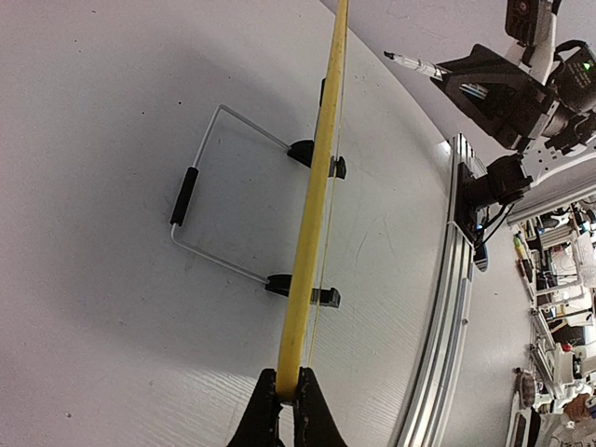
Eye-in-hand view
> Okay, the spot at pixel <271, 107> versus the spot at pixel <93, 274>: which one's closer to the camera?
The spot at pixel <93, 274>.
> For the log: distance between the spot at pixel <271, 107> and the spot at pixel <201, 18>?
Approx. 17 centimetres.
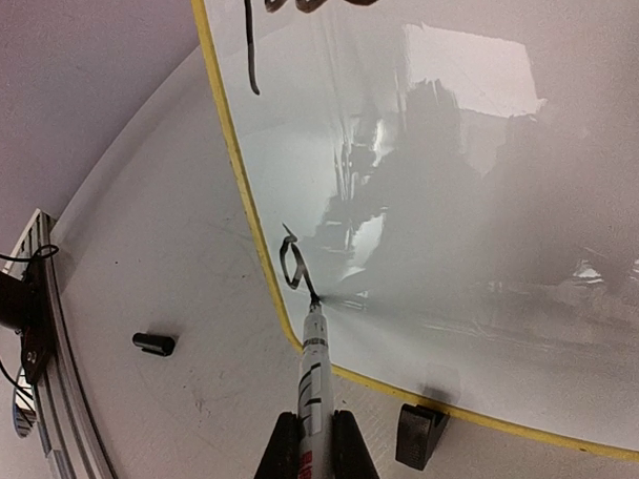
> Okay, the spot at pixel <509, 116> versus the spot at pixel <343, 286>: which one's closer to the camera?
The spot at pixel <509, 116>.
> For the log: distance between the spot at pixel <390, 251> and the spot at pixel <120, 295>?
Approx. 28 centimetres.
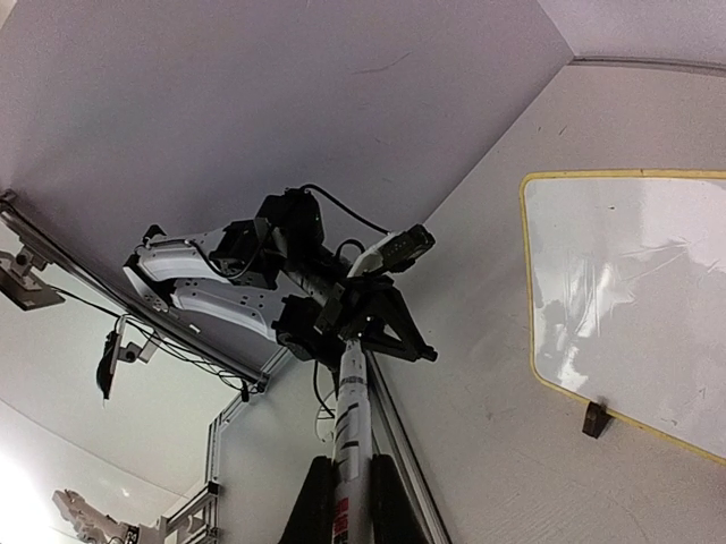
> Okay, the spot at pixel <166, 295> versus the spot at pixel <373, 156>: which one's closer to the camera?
The spot at pixel <166, 295>.
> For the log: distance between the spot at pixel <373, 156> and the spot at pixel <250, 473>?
Approx. 69 centimetres.
